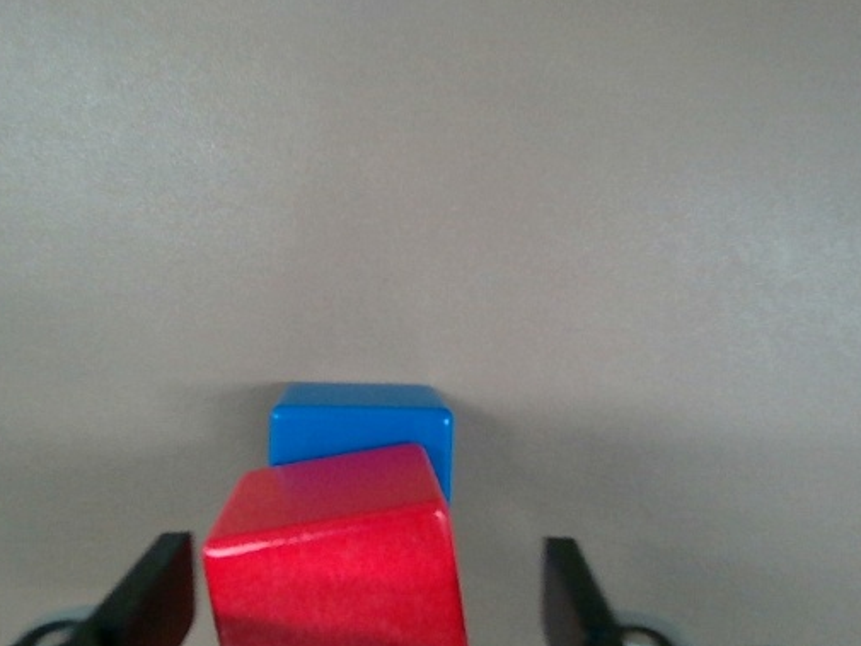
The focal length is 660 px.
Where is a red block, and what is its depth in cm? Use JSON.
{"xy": [338, 599], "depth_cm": 13.0}
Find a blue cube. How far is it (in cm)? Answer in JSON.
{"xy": [364, 428], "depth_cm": 17.9}
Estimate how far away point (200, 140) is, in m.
0.213
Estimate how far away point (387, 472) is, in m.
0.156
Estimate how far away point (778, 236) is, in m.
0.236
